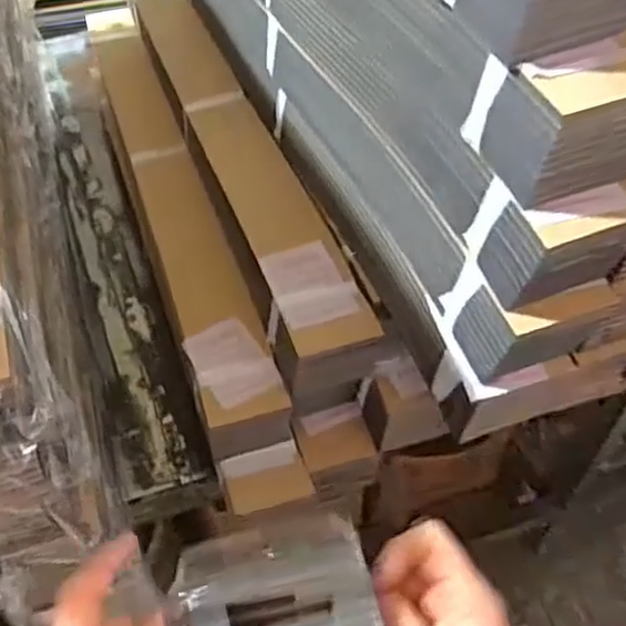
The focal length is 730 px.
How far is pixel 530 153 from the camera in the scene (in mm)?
518

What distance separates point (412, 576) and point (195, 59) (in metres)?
0.936

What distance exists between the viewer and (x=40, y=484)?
0.517 m

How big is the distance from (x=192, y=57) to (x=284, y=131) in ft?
1.015

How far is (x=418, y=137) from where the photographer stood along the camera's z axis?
650 mm

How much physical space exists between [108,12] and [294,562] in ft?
4.153

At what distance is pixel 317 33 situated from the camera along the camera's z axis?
2.564ft

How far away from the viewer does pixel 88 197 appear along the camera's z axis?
49.32 inches

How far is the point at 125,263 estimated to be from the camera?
1151 mm

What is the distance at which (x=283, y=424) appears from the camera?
86.0 cm

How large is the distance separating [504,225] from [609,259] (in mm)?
99

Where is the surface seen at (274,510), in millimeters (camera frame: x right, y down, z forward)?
(-51, 219, 820)

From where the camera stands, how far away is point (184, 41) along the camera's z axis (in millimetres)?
1177

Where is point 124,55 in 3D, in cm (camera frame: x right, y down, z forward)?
(-37.2, -49.6, 136.2)

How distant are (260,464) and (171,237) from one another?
31.5cm

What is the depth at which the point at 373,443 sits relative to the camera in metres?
0.876

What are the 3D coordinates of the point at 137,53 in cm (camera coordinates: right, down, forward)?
(-34.5, -49.7, 136.0)

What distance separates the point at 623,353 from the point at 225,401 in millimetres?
382
